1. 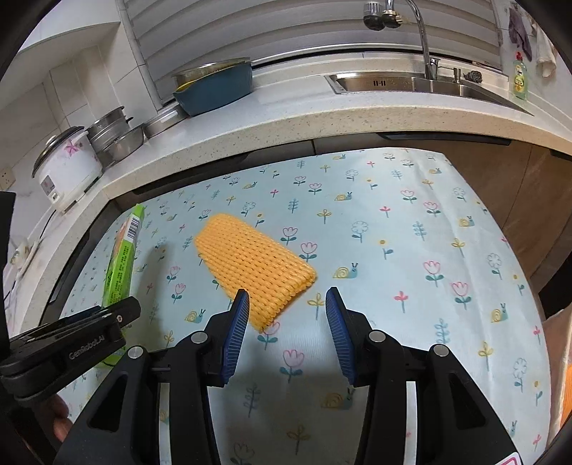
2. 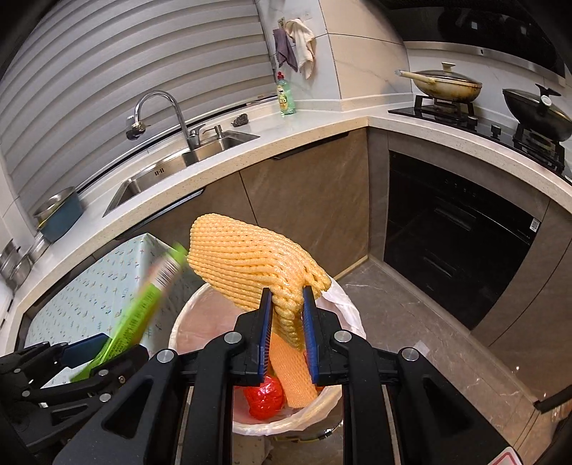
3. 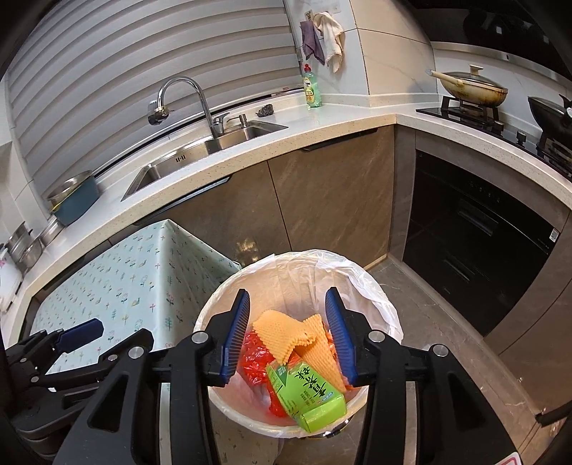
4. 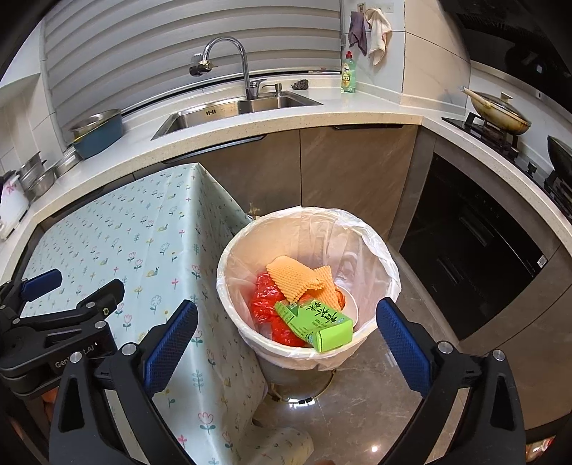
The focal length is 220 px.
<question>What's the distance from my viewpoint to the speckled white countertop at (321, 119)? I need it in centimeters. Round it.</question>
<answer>57</answer>
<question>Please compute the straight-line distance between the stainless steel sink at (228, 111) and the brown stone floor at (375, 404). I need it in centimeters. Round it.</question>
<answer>143</answer>
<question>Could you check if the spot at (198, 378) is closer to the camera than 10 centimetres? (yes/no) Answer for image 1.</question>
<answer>yes</answer>
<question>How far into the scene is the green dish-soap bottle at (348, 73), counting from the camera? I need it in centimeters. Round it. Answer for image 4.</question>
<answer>80</answer>
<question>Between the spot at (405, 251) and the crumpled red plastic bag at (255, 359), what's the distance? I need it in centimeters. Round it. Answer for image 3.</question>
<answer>93</answer>
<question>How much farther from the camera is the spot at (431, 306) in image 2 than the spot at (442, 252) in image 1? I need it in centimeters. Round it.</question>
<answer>70</answer>
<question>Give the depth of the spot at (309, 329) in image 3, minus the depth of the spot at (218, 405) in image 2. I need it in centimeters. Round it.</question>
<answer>24</answer>
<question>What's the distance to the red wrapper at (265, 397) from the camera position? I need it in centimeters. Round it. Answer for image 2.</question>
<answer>26</answer>
